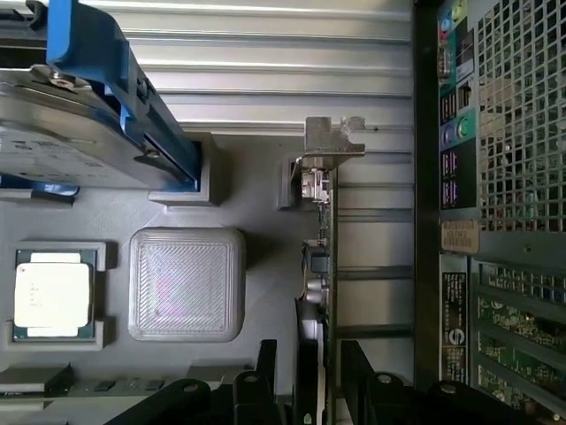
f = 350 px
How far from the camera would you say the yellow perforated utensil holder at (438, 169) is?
No yellow perforated utensil holder in view.
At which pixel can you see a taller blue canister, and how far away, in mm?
Not visible.
